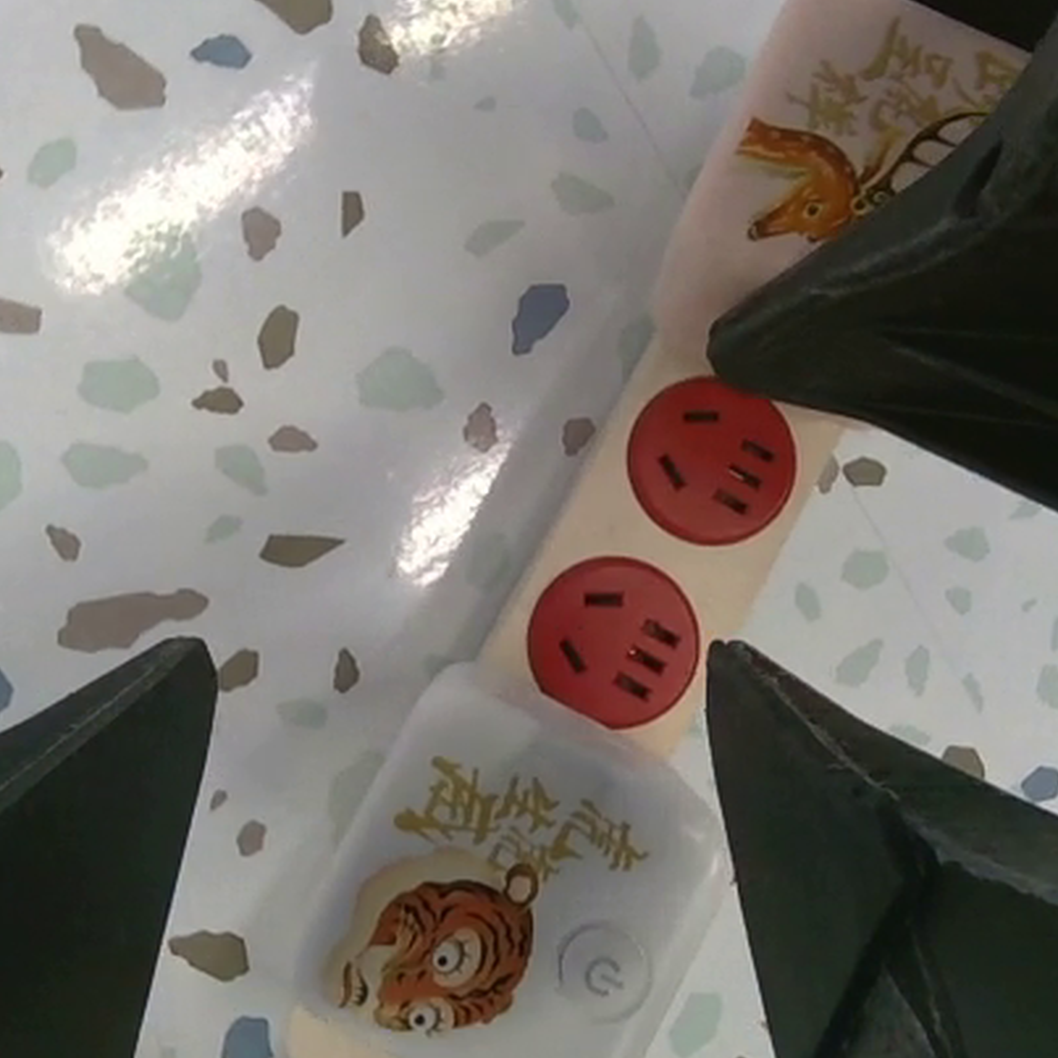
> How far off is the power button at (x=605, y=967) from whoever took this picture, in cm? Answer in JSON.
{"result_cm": 15.4}
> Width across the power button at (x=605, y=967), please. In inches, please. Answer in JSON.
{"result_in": 0.6}
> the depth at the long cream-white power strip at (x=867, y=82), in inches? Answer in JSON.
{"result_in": 6.6}
